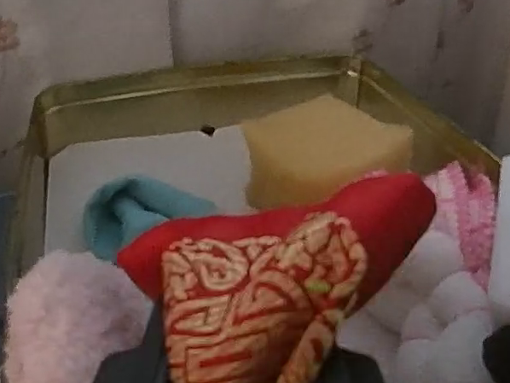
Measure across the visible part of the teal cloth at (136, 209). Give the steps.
Physical size ≈ 4.6 cm
Edge pixels: (83, 235), (178, 189)
Apparent size = sqrt((178 - 83)^2 + (235 - 189)^2) = 106 px
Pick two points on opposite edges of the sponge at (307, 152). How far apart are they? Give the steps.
Physical size ≈ 7.2 cm
Edge pixels: (250, 172), (392, 124)
Apparent size = sqrt((392 - 250)^2 + (172 - 124)^2) = 150 px
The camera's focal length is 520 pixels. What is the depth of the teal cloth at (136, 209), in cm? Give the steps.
Distance from the camera = focal length * physical size / apparent size = 520 * 4.6 / 106 = 22.6 cm
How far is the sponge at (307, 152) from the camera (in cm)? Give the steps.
Distance from the camera = focal length * physical size / apparent size = 520 * 7.2 / 150 = 25.0 cm
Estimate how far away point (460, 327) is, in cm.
13.8
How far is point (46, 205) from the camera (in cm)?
25.1
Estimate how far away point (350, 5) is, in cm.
29.7
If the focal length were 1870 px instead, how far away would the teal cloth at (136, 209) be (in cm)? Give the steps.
Distance from the camera = focal length * physical size / apparent size = 1870 * 4.6 / 106 = 81.2 cm
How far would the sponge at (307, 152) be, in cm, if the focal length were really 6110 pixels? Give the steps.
Distance from the camera = focal length * physical size / apparent size = 6110 * 7.2 / 150 = 293.3 cm
